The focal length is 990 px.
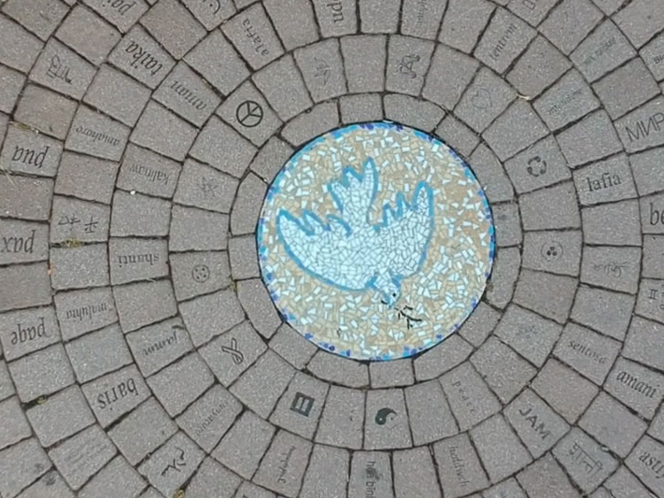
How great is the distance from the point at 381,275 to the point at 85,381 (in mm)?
1514

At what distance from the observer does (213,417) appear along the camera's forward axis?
15.7 feet

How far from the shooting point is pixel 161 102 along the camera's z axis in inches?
187

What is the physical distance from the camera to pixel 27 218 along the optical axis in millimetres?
4749

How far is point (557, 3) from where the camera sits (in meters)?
4.75

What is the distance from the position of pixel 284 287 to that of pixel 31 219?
1.26 meters

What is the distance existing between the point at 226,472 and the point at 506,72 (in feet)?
7.75

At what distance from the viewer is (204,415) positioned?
4.79m

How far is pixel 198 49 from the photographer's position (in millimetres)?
4751

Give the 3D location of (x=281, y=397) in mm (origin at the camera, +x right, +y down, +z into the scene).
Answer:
(-243, 717, 4797)

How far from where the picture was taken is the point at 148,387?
188 inches

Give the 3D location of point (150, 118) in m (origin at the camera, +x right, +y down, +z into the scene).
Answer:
(-0.87, -0.63, 4.76)

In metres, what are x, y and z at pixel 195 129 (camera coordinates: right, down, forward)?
(-0.66, -0.58, 4.77)

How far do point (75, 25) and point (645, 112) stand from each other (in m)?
2.79

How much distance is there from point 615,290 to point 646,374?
0.43m

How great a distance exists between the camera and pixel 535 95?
477cm

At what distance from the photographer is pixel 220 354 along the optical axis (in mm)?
4804

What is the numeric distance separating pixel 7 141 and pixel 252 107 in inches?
46.5
